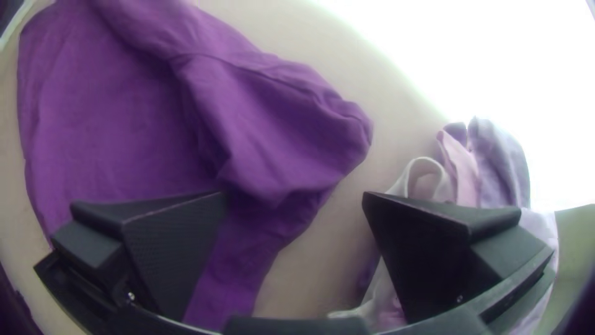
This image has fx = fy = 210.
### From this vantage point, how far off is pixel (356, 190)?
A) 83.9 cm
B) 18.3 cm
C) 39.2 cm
B

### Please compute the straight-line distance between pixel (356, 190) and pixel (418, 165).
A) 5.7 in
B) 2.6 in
B

